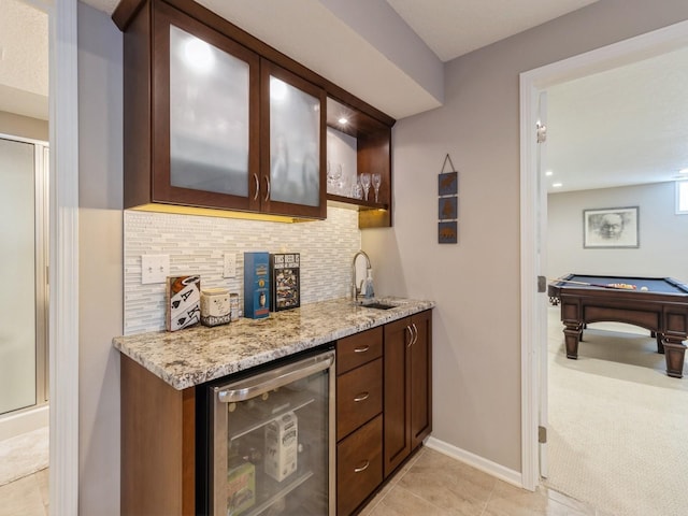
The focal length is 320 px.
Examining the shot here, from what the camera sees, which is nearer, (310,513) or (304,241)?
(310,513)

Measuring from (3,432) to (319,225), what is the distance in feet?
8.68

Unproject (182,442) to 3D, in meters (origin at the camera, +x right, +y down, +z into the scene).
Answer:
(-0.47, 0.53, 0.91)

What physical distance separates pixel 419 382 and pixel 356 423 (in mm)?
690

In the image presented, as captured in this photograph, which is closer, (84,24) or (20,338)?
(84,24)

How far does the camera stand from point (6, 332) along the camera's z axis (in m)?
2.31

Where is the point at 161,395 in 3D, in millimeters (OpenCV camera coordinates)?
(-583, 438, 1009)

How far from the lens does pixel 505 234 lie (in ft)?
6.10

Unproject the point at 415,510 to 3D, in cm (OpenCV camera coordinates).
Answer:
(36, 128, 161)

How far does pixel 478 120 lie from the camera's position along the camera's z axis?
196cm

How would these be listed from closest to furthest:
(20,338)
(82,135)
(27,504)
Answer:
(82,135), (27,504), (20,338)

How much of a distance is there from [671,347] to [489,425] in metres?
2.78

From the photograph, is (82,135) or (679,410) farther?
(679,410)

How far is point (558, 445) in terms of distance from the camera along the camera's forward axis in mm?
2135

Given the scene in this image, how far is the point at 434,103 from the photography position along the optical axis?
2084 mm

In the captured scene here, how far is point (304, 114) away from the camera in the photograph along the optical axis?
1.69 metres

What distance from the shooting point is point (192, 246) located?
5.07ft

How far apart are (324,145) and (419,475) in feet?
6.59

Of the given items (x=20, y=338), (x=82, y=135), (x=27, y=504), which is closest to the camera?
(x=82, y=135)

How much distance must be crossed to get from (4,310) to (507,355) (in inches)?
137

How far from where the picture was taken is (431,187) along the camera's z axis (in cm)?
218

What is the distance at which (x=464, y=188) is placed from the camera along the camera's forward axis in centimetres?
203

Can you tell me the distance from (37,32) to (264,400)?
2170mm
